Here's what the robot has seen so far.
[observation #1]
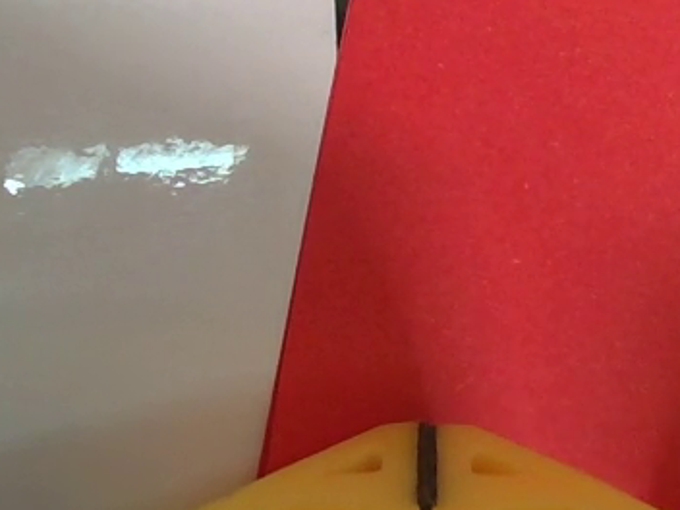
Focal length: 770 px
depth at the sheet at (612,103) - 0.097 metres
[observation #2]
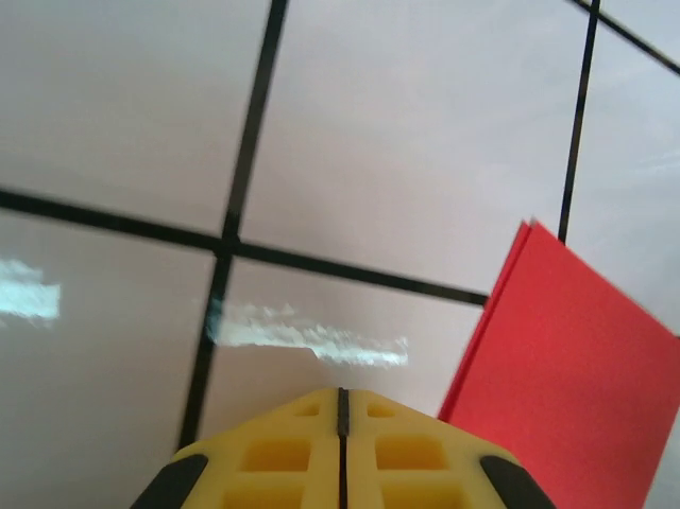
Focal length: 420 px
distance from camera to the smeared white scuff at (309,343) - 0.096 metres
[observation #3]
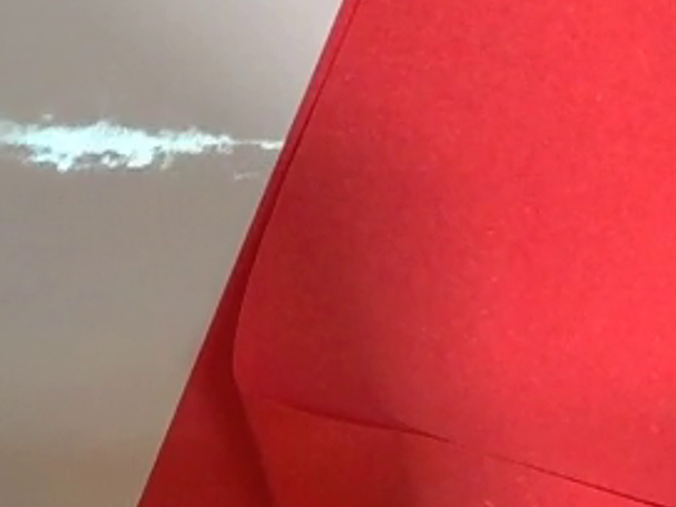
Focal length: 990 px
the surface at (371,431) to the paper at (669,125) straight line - 0.046 metres
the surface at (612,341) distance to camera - 0.104 metres
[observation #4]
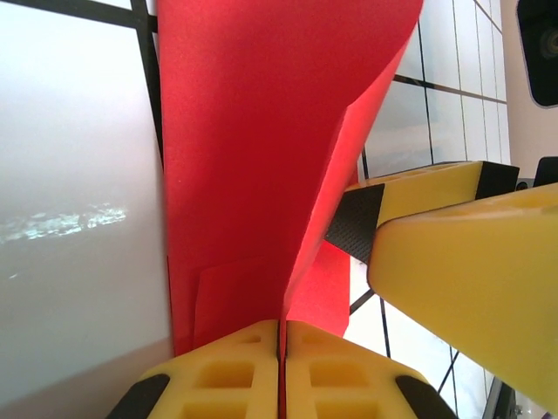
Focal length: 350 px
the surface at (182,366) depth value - 0.067 metres
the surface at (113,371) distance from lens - 0.070 metres
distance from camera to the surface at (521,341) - 0.055 metres
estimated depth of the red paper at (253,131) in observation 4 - 0.092 metres
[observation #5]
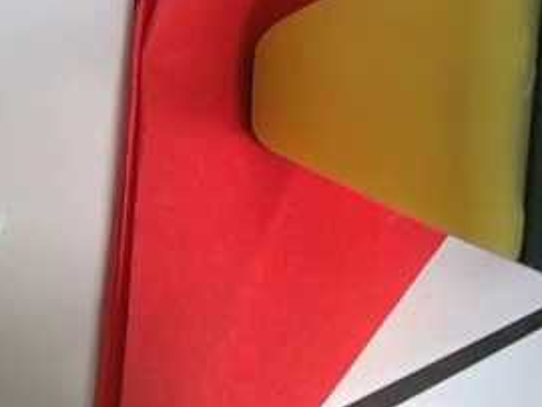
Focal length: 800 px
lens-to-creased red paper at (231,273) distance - 0.103 metres
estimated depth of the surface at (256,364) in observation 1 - 0.085 metres
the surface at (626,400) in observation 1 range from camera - 0.110 metres
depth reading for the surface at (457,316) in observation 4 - 0.061 metres
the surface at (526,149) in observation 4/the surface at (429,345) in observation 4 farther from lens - The surface at (526,149) in observation 4
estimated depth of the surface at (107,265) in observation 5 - 0.090 metres
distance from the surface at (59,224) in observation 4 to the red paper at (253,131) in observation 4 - 0.050 metres
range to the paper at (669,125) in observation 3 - 0.103 metres
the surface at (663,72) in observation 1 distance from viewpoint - 0.100 metres
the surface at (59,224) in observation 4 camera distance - 0.063 metres
